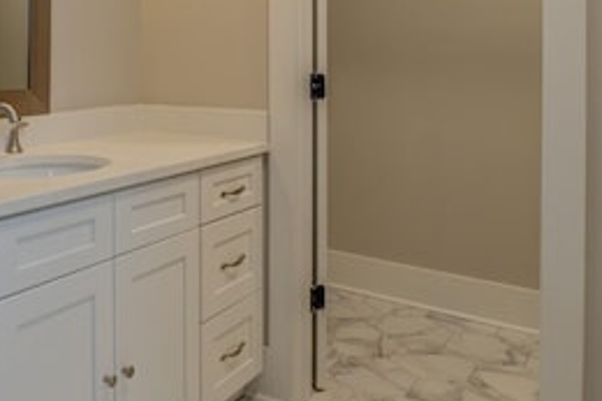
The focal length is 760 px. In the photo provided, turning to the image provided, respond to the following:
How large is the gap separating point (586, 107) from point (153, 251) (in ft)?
3.65

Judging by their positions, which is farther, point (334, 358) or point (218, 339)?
point (334, 358)

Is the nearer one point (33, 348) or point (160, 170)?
point (33, 348)

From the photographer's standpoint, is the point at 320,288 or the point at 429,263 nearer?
the point at 320,288

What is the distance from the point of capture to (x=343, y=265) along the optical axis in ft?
12.9

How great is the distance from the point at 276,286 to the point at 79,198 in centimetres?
104

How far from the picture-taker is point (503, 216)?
3506 millimetres

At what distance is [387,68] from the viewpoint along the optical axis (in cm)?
373

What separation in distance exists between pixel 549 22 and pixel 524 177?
4.81 ft

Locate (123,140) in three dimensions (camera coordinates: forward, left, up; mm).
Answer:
(2468, 587, 200)

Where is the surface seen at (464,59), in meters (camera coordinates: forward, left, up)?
(3.53, -0.68, 0.62)

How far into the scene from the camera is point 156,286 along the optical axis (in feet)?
6.40

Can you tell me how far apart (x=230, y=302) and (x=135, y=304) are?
0.51 meters

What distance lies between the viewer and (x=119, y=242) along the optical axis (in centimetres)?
179

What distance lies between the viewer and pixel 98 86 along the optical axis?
2.51 metres

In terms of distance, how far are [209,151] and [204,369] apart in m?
0.63

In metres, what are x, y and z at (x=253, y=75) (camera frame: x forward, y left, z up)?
(2.50, 0.16, 0.41)

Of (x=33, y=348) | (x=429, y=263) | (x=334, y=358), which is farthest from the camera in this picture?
(x=429, y=263)

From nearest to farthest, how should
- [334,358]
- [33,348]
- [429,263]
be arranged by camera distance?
[33,348] → [334,358] → [429,263]

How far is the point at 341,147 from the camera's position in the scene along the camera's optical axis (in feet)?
12.8

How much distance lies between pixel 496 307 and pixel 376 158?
0.84 metres

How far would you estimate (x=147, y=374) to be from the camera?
76.3 inches

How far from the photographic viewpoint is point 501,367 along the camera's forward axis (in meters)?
3.09
